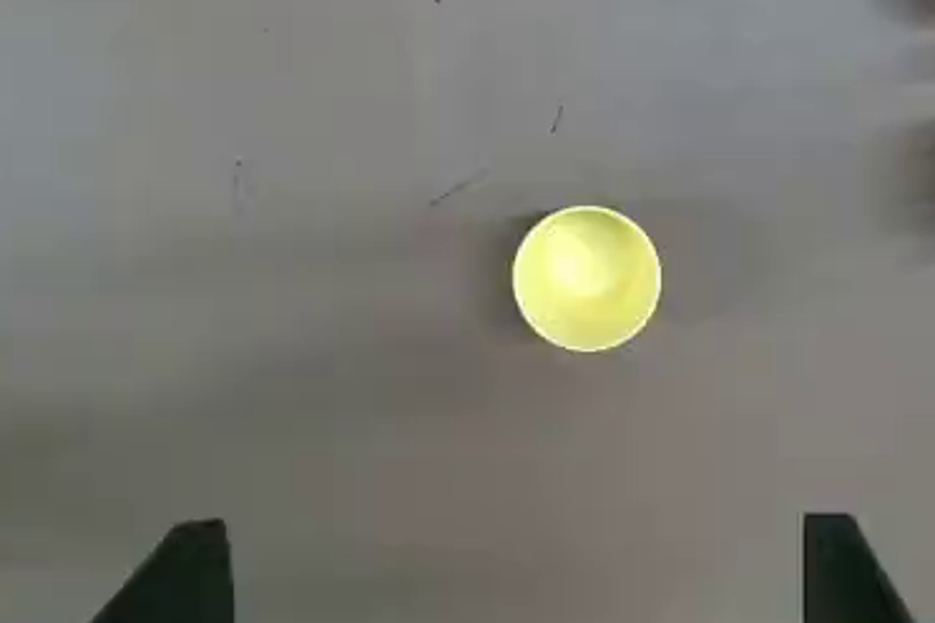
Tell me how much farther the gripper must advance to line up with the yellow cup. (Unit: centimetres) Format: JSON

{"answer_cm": 40}

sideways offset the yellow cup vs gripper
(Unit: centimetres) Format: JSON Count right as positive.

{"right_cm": 1}

